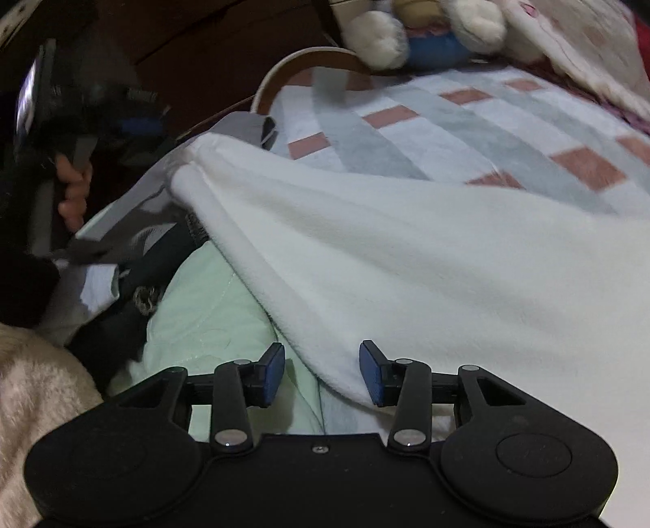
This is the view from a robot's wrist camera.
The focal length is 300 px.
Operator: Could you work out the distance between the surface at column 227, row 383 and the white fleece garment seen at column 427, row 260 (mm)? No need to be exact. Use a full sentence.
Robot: distance from the surface at column 227, row 383 to the white fleece garment seen at column 427, row 260 is roughly 122 millimetres
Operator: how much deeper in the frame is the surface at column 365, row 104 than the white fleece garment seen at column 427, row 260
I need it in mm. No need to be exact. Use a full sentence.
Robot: Subtracting the depth of the white fleece garment seen at column 427, row 260 from that of the surface at column 365, row 104 gives 293 millimetres.
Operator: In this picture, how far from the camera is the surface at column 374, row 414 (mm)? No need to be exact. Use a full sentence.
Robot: The range from the camera to the surface at column 374, row 414 is 127 millimetres.
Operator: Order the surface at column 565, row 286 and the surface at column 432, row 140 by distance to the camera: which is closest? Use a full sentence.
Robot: The nearer to the camera, of the surface at column 565, row 286 and the surface at column 432, row 140, is the surface at column 565, row 286.
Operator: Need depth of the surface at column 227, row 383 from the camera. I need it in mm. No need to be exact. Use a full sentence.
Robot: Measured from the camera, the surface at column 227, row 383 is 82 millimetres away.
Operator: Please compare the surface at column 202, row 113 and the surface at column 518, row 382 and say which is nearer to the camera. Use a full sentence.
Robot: For the surface at column 202, row 113 versus the surface at column 518, row 382, closer to the camera is the surface at column 518, row 382.
